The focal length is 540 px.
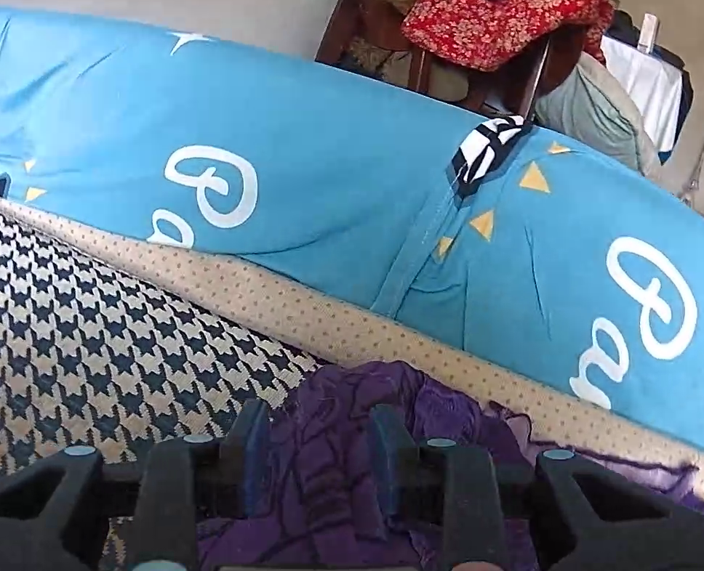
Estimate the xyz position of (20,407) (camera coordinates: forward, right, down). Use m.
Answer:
(0.252, -0.181, 0.067)

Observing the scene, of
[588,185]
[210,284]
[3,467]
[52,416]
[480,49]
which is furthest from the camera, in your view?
[480,49]

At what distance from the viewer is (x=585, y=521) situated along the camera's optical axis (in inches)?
2.58

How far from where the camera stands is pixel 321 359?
357 millimetres

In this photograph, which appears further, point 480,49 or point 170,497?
point 480,49

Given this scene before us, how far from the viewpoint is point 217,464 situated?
0.091 metres

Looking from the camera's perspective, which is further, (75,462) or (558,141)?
(558,141)

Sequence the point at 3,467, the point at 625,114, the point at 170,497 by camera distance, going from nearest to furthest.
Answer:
the point at 170,497 → the point at 3,467 → the point at 625,114

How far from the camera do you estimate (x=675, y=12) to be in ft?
9.411

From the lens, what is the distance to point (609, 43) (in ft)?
4.331

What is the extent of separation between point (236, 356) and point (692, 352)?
1.006ft

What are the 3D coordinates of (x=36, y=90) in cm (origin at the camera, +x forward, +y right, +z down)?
(40.4, -27.9, -17.7)

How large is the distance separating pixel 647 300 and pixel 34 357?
39.0 cm

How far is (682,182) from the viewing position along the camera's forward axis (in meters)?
3.223

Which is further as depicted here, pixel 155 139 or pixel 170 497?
pixel 155 139

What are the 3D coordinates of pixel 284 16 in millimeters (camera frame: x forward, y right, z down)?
(1266, -166, -693)

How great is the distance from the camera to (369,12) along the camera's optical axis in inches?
48.41

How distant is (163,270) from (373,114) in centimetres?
18.4

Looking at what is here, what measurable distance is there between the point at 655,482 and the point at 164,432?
0.299 meters

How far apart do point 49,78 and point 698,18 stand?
12.847 ft

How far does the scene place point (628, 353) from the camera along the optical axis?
32.8 cm

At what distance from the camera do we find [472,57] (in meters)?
1.154

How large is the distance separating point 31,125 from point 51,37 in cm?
8.8
